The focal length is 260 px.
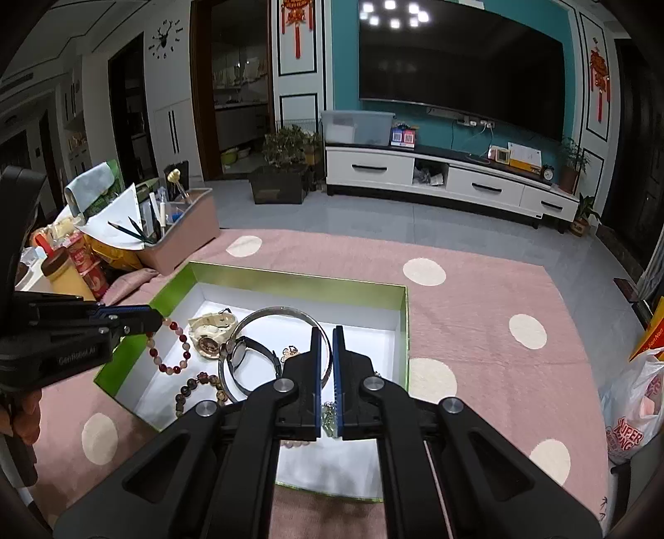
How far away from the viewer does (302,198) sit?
1732 millimetres

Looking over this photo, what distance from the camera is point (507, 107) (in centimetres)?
124.2

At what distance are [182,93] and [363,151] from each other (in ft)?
6.516

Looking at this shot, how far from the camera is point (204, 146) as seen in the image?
2180 mm

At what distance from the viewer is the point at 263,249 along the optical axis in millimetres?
455

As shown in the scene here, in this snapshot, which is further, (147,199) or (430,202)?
(430,202)

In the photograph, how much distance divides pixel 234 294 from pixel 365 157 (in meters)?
1.524

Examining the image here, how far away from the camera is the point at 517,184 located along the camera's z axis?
1.346 meters

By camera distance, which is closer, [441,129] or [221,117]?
[441,129]

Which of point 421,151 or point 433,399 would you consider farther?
point 421,151

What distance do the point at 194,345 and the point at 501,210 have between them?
197.6cm

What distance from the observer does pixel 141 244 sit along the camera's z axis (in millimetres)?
364

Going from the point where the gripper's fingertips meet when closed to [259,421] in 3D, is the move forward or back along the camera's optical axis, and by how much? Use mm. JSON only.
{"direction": "back", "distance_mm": 69}

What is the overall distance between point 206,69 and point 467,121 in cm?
246.2

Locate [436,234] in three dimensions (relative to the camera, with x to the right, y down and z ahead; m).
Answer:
(0.636, -0.205, 1.400)

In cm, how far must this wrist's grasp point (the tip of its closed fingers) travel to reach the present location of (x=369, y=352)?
16.5

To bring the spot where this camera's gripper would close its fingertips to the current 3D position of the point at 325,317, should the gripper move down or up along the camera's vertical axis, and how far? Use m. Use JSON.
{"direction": "down", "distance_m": 0.022}

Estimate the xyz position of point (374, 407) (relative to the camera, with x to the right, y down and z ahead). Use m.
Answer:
(0.014, 0.044, 0.071)

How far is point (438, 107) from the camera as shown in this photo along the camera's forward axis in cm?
144.0

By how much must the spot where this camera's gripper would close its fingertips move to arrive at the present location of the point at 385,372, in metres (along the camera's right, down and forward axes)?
(0.060, 0.074, 0.124)

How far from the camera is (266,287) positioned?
0.299 m

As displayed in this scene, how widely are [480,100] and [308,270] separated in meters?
1.885

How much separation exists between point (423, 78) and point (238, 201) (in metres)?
1.687

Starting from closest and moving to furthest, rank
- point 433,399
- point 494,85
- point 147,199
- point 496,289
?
point 433,399 → point 496,289 → point 147,199 → point 494,85

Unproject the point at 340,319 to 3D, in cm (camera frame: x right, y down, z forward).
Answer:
(1.4, 6.1, 30.4)

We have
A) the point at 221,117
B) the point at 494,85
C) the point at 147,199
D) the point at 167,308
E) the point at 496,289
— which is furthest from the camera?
the point at 221,117

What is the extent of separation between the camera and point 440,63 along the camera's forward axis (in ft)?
4.045
